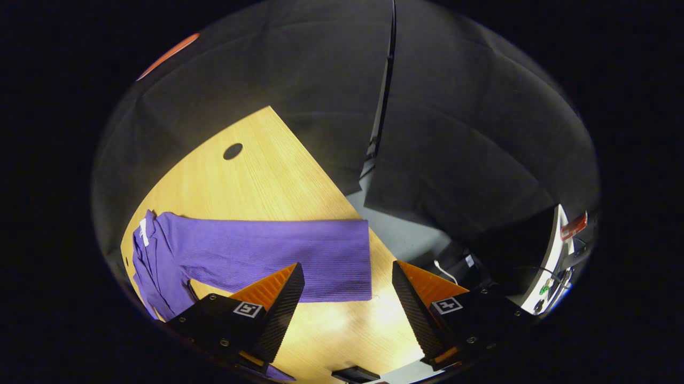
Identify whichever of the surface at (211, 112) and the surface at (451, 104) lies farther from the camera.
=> surface at (451, 104)
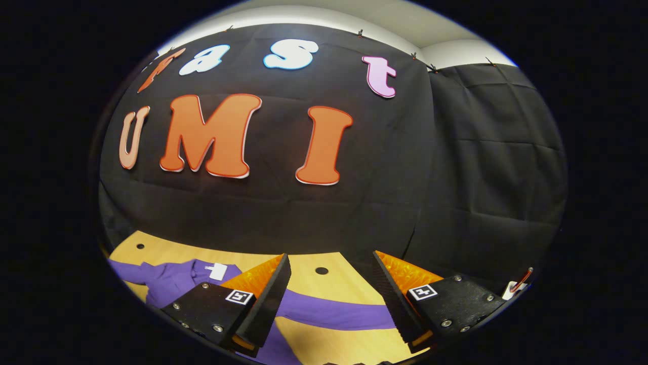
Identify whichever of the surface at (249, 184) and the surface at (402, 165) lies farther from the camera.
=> surface at (402, 165)
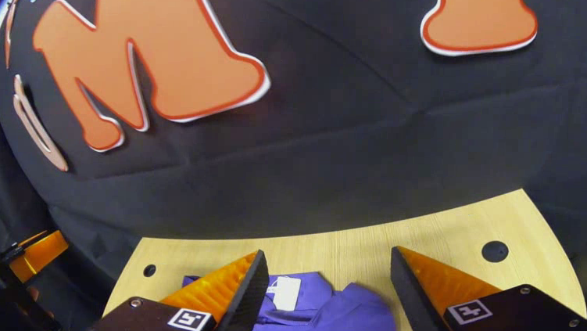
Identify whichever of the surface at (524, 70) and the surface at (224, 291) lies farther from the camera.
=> surface at (524, 70)
